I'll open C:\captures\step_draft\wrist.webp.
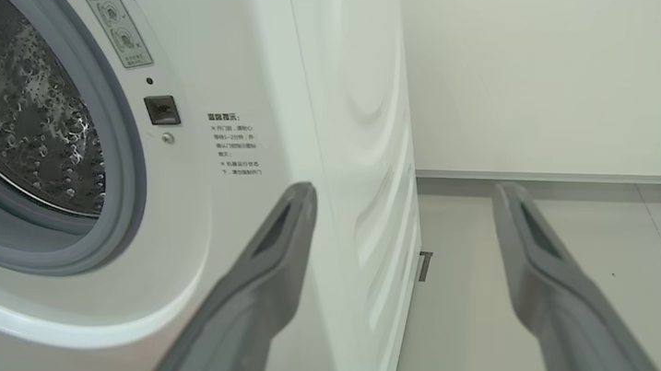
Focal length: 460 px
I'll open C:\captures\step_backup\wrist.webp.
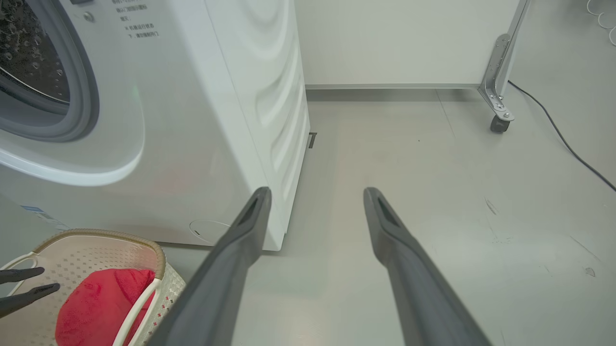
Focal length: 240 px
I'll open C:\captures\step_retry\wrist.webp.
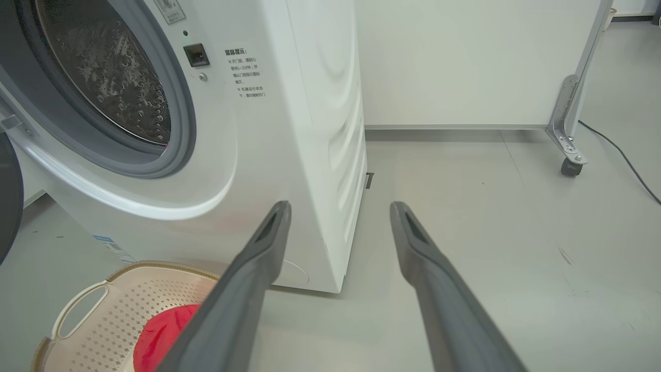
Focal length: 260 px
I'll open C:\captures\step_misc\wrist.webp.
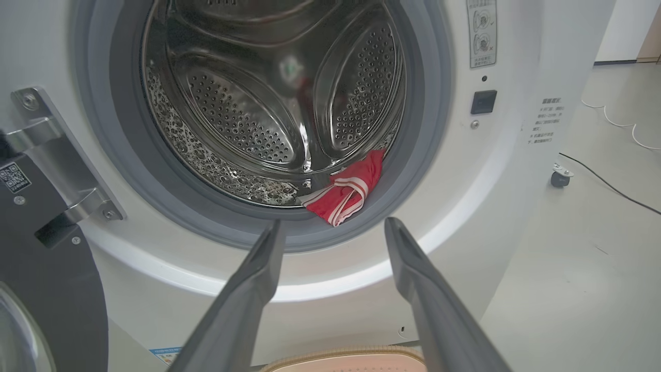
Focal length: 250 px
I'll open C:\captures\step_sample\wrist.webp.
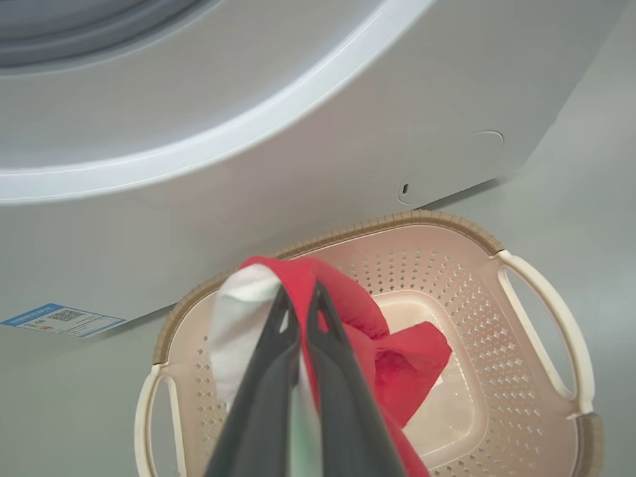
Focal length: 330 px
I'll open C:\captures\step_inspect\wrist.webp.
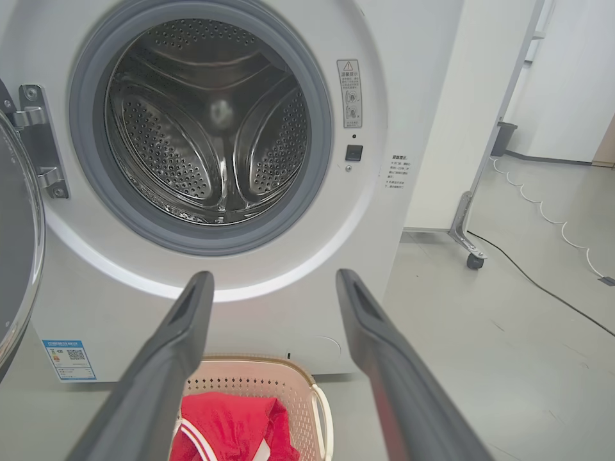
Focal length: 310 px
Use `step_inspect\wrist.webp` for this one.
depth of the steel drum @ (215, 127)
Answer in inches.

About 27.4 inches.

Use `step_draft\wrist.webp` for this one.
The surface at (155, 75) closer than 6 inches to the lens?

No.

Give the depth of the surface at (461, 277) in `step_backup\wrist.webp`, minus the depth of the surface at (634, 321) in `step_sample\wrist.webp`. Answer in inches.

2.4 inches.

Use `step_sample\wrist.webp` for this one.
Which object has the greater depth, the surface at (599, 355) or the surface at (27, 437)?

The surface at (599, 355).

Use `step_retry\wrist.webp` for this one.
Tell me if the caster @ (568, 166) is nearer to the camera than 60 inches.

Yes.

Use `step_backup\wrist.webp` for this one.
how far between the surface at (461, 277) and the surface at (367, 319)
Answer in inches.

About 8.3 inches.

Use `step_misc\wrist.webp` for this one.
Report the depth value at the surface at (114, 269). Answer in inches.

About 12.3 inches.

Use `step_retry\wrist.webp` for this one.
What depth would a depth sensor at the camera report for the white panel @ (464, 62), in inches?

About 29.6 inches.

